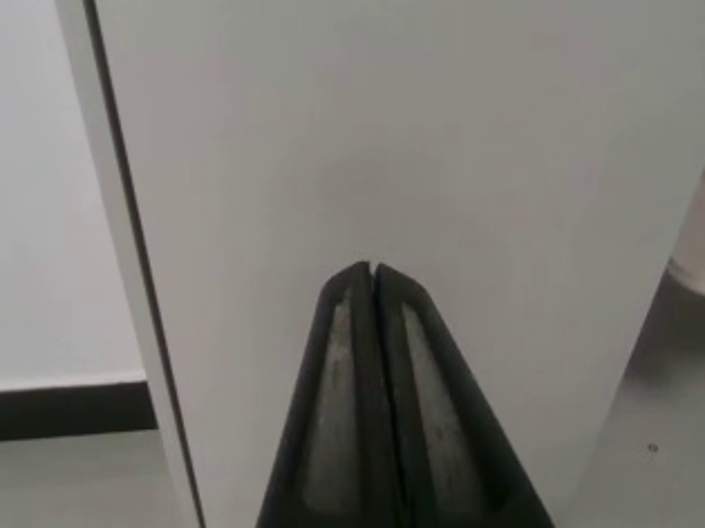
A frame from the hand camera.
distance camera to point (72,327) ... 71.7 cm
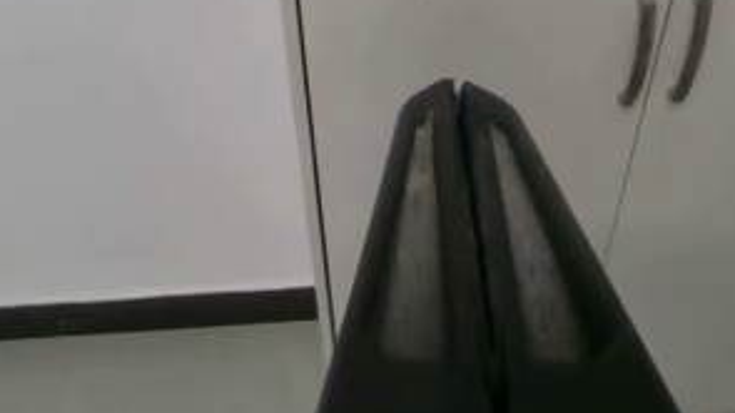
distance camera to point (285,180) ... 106.5 cm
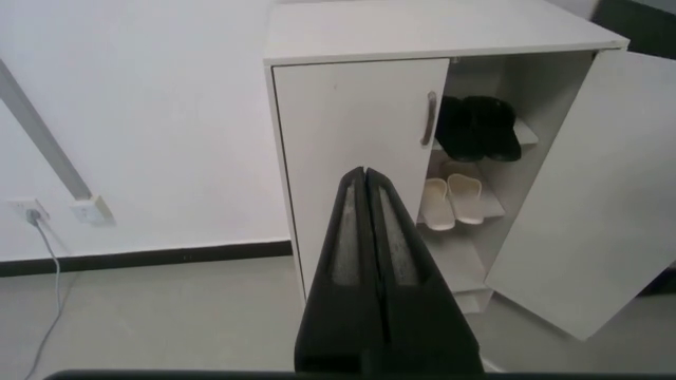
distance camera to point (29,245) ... 110.0 cm
